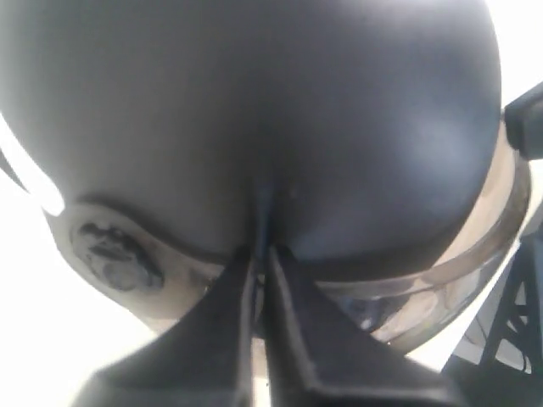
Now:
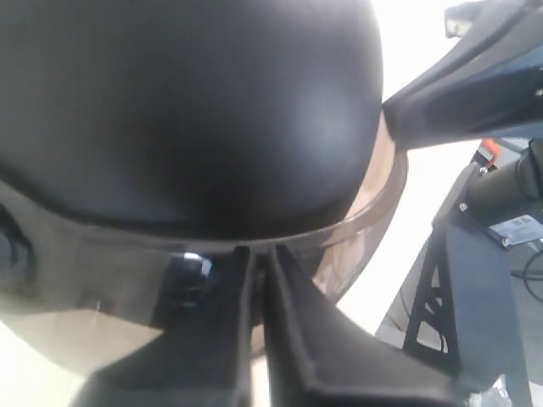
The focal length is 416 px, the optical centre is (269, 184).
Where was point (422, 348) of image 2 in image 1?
[501, 367]
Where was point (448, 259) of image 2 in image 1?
[536, 277]
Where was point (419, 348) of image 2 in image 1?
[498, 366]
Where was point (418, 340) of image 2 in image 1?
[497, 358]
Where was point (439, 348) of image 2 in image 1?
[520, 368]
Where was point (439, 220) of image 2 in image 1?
[528, 234]
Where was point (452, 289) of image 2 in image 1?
[539, 308]
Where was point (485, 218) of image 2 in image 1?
out of view
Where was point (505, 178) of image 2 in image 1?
out of view
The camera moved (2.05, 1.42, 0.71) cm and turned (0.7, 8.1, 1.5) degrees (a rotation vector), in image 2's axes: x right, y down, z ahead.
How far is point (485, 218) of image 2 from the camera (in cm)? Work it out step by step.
Match in image 1: out of view, so can't triangulate
Depth by eye ≈ 56.8 cm
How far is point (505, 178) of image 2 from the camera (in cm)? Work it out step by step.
Match in image 1: out of view, so can't triangulate
Depth by eye ≈ 53.9 cm
